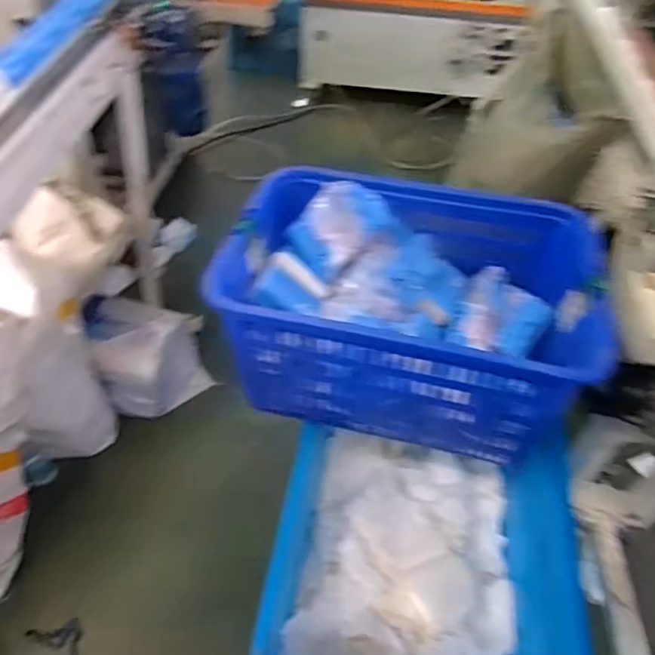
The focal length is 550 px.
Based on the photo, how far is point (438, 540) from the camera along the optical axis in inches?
54.50

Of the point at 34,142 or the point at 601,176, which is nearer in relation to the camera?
the point at 34,142

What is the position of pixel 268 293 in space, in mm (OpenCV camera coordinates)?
(-121, -68, 1131)

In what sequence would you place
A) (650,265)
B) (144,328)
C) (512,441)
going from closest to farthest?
(512,441) < (650,265) < (144,328)

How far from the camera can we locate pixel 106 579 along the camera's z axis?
57.32 inches

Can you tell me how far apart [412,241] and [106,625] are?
47.10 inches

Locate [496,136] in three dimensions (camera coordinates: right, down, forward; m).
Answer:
(0.606, -0.688, 1.993)

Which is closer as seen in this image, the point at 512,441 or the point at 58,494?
the point at 512,441

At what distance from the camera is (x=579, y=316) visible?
3.519 feet

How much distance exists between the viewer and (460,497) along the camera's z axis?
1451 millimetres

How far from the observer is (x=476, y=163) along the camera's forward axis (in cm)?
203.8

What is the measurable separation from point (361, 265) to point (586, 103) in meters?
0.986

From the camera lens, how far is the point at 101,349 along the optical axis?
1.678m

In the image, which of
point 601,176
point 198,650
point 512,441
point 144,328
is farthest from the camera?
point 144,328

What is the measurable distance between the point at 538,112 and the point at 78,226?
4.880 feet

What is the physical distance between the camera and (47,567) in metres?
1.453

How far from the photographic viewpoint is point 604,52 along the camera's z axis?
1615 mm

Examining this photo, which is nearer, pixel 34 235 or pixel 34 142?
pixel 34 142

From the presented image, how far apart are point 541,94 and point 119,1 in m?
1.329

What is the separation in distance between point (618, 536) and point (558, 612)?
46.7 cm

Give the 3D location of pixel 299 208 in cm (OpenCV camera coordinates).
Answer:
(-6.4, -26.7, 124.6)

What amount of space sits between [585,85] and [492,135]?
0.379m

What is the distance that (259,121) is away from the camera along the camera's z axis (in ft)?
8.978
